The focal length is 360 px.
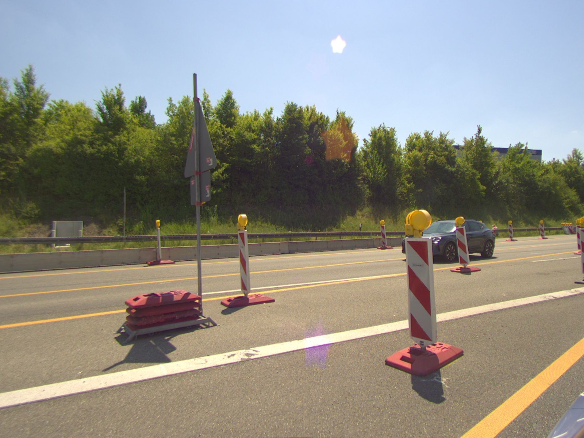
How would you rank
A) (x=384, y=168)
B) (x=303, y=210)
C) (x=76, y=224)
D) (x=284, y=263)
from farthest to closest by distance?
(x=384, y=168) → (x=303, y=210) → (x=76, y=224) → (x=284, y=263)

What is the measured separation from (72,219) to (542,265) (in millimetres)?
24727

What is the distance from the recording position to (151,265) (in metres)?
12.3

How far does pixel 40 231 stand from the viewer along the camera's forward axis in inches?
852

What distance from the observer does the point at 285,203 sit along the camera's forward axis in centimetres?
3101

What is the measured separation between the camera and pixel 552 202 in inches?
1892

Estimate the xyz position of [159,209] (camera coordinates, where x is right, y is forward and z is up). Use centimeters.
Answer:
(-936, 2588, 63)

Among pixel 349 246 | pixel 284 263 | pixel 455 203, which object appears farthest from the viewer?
pixel 455 203

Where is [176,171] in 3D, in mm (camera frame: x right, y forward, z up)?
(-8645, 27452, 3427)

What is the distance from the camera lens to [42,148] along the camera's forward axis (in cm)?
2469

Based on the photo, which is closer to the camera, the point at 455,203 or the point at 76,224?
the point at 76,224

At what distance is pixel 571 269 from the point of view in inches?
405

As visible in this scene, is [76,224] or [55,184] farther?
[55,184]

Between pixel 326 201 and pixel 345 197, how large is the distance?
266 cm

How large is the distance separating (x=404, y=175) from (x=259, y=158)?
18234 millimetres

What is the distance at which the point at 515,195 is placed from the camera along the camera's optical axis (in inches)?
1903

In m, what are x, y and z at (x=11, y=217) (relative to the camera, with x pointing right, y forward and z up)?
(-16.74, 22.11, 0.07)

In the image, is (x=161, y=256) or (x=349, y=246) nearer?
(x=161, y=256)

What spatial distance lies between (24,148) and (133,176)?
740cm

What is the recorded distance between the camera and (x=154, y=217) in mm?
25263

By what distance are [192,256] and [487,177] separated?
139 ft

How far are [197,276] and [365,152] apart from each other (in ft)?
113

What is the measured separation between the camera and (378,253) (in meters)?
16.0
